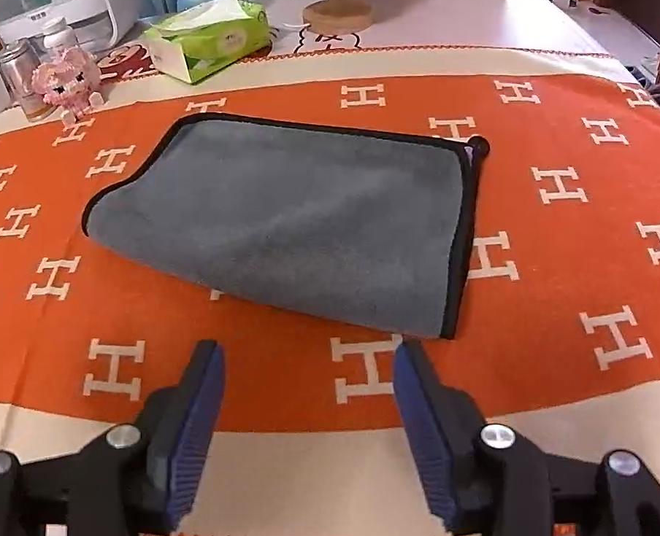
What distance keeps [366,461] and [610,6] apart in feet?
11.259

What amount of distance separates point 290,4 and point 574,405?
0.678m

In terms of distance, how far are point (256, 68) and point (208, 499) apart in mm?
461

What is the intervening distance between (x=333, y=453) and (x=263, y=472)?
4.1cm

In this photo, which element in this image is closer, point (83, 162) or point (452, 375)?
point (452, 375)

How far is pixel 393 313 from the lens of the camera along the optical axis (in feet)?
0.885

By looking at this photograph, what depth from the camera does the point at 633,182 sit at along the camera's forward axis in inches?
13.45

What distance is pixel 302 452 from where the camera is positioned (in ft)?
0.788

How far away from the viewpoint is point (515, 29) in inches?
20.86

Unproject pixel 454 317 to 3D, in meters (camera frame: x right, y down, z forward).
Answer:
(0.074, 0.030, 0.257)

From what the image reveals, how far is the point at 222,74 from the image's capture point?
49.3 centimetres

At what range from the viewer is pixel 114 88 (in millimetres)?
508

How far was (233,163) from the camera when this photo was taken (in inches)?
14.72

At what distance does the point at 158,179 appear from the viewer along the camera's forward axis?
37.0 cm

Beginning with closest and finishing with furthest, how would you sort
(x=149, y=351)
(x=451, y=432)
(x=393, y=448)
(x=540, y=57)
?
1. (x=451, y=432)
2. (x=393, y=448)
3. (x=149, y=351)
4. (x=540, y=57)

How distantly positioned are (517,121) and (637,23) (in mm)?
2937

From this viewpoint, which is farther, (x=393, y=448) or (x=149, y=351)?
(x=149, y=351)

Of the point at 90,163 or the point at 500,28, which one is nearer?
the point at 90,163

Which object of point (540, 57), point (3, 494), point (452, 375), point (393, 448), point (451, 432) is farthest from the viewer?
point (540, 57)

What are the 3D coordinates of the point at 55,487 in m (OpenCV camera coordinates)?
(-0.053, 0.045, 0.068)

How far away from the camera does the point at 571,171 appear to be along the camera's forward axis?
355mm

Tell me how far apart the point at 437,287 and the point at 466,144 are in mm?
157

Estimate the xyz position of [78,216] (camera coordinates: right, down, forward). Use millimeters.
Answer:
(-234, -45, 367)
